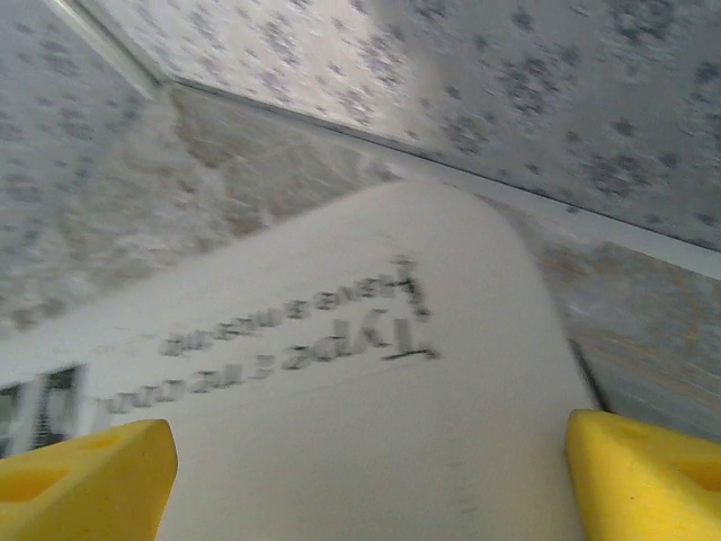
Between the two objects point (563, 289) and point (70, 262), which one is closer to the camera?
point (563, 289)

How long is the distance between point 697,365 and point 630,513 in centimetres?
24.6

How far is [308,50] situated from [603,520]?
1.273 ft

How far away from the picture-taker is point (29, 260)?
0.584 metres

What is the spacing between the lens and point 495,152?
1.142 ft

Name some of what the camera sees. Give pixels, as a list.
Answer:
- blurred shell (338, 395)

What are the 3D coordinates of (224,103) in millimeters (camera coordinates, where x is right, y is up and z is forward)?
(-175, 214, 559)

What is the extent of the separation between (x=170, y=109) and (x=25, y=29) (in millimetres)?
187

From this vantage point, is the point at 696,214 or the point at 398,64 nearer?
the point at 696,214

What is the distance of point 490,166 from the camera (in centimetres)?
36.7

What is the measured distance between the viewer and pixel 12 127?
0.576 m

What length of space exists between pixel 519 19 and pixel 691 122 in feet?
0.339

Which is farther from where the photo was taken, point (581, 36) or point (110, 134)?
point (110, 134)

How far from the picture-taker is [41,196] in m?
0.630

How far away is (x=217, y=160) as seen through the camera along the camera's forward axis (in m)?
0.515

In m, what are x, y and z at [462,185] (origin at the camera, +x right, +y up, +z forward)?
(0.088, 0.075, 0.386)

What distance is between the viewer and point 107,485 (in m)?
0.072

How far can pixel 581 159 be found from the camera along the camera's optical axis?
0.296m
